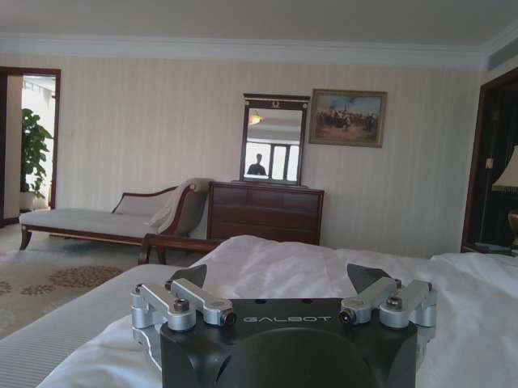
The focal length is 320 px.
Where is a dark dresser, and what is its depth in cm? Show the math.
Position in the image: (272, 212)
Opposite edges: (208, 209), (320, 215)
Span in pixels = √((320 - 208)² + (215 - 209)²) = 112 px
True span ≈ 112.2 cm
Distance = focal length × true span / span in pixels = 320 × 112.2 / 112 = 320.6 cm
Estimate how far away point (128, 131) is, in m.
3.780
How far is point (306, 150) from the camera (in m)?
3.556
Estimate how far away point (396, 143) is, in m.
3.440
